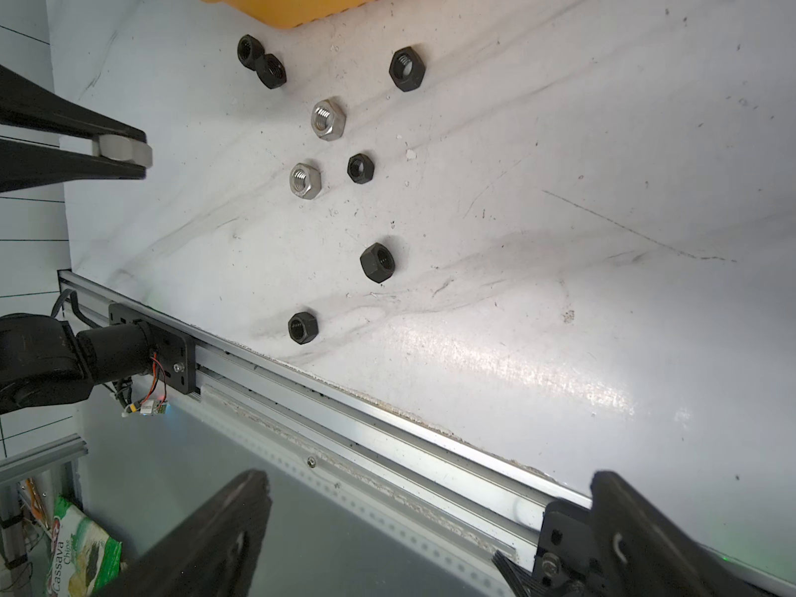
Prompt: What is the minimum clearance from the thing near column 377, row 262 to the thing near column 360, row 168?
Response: 1.7 in

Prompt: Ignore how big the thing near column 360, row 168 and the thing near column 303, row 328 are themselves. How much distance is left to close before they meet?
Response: 4.5 in

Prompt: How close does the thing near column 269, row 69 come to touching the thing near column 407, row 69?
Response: 4.3 in

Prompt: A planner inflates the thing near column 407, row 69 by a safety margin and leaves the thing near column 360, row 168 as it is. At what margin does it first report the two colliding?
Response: 1.9 in

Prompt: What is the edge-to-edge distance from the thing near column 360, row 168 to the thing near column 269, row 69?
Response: 3.8 in

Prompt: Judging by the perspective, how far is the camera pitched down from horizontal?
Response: 56 degrees

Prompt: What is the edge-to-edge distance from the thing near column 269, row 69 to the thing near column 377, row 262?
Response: 6.2 in

